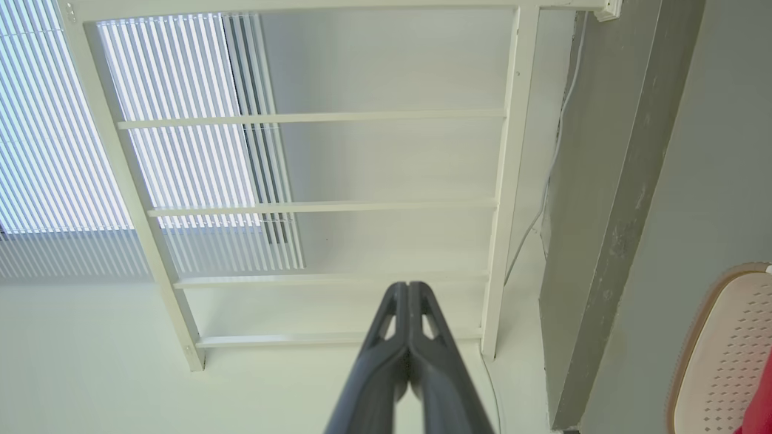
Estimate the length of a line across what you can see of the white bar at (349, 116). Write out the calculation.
True span ≈ 84.5 cm
Edge pixels: (117, 124), (504, 111)
Apparent span = √((504 − 117)² + (124 − 111)²) = 387 px
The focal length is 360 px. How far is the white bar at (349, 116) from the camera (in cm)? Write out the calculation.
Depth = focal length × true span ÷ apparent span = 360 × 84.5 ÷ 387 = 78.6 cm
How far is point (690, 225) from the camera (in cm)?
60.9
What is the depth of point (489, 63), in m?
0.959
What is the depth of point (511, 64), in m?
0.734
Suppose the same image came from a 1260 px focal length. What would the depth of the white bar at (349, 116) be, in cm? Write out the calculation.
Depth = focal length × true span ÷ apparent span = 1260 × 84.5 ÷ 387 = 275.1 cm
